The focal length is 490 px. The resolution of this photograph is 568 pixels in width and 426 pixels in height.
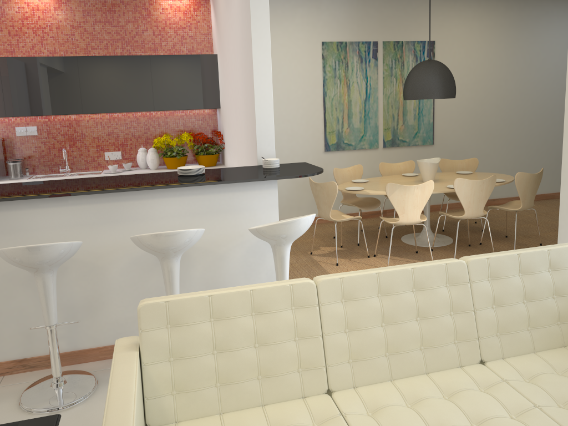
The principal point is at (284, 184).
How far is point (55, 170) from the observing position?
6070 mm

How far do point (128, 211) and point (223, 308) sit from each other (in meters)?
1.50

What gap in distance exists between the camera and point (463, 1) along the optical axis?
7.16 meters

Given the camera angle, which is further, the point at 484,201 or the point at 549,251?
the point at 484,201

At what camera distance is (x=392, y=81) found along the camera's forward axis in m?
7.03

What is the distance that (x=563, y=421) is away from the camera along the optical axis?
1941 millimetres

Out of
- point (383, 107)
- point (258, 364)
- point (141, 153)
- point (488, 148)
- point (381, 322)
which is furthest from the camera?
point (488, 148)

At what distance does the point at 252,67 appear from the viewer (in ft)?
13.3

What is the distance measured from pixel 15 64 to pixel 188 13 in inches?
82.6

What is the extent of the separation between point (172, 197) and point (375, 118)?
4320 mm

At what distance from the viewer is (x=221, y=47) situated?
569 cm

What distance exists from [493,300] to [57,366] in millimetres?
2556

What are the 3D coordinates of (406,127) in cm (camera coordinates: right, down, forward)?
(179, -83, 719)

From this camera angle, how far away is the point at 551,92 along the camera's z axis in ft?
25.5

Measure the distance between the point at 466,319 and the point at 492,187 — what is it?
3156mm

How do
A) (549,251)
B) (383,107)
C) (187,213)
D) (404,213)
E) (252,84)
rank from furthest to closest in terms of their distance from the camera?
(383,107)
(404,213)
(252,84)
(187,213)
(549,251)

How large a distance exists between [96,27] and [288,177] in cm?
385

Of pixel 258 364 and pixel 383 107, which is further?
pixel 383 107

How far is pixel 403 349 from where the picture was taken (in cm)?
229

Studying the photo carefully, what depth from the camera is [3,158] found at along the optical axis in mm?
5836

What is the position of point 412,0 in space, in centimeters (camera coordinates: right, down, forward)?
(182, -259, 695)

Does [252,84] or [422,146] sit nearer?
[252,84]

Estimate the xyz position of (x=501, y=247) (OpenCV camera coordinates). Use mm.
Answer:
(2495, 730, 5628)
